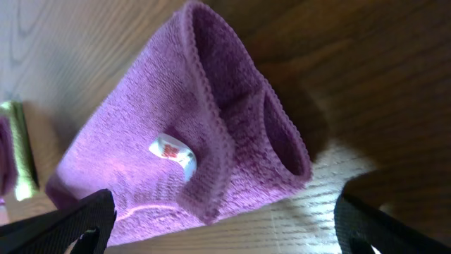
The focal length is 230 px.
Say whether I should move up or down, in my camera's view, to point at the white tag. Use a full sentence. -> In the camera picture, the jaws need to travel toward the white tag by going up.
Is the white tag located on the left relative to the gripper in this image? -> Yes.
Teleop check — nudging the hand 0.05 m forward, would it still be short of the white tag? -> No.
